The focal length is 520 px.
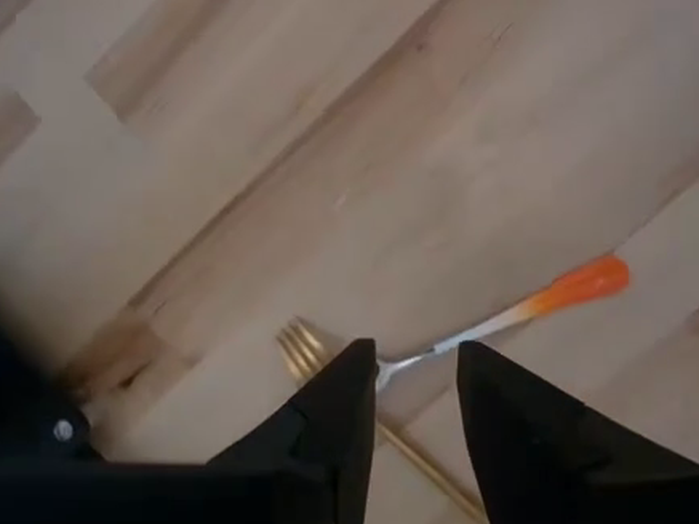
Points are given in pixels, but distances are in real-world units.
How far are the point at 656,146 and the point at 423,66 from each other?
11.4 cm

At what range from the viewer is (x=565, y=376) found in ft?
0.806

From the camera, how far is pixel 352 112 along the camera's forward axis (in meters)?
0.244

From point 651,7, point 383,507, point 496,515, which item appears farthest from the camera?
point 383,507

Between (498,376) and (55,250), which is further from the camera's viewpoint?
(55,250)

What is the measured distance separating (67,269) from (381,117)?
0.565 feet

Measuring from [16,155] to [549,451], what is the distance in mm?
284

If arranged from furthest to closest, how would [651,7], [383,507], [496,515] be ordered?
[383,507] > [651,7] > [496,515]

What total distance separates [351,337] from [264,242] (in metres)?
0.063

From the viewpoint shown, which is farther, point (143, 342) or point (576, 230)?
point (143, 342)

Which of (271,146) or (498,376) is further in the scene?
(271,146)

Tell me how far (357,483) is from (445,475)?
0.654 ft

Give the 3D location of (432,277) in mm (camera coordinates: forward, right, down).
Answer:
(248, 40, 7)

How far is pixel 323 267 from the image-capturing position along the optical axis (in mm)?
253

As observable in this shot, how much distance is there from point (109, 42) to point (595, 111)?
0.230 meters

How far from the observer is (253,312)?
0.258 meters

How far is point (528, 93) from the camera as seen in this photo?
236mm

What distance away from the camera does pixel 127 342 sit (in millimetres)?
265

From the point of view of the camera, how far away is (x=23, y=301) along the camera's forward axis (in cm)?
26.8

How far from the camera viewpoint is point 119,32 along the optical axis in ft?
0.825

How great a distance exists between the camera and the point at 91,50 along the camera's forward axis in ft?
0.831

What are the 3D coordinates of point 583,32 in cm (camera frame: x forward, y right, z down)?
(23.1, 10.6, -10.4)

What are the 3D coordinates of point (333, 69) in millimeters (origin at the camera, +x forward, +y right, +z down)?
(244, -7, -89)
